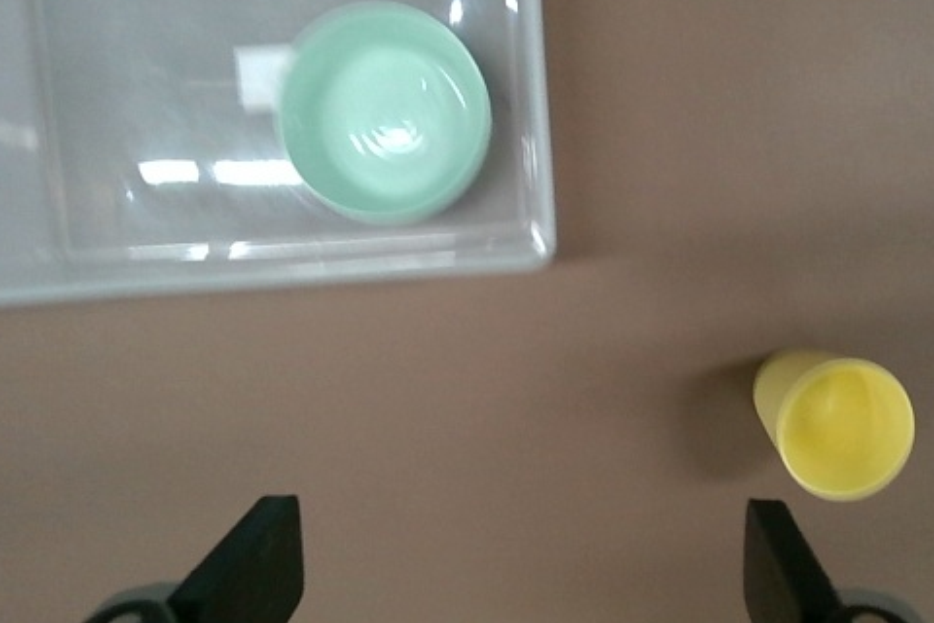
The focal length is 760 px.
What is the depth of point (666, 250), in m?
0.483
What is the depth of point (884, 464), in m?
0.421
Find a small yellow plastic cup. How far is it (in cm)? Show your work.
Location: (839, 415)
Endpoints: (833, 355), (833, 499)
Size in the image = 499 − 355 = 144 px
True size ≈ 8.2 cm
Distance = focal length × true size / size in the image = 760 × 8.2 / 144 = 43.3 cm
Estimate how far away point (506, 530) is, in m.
0.494
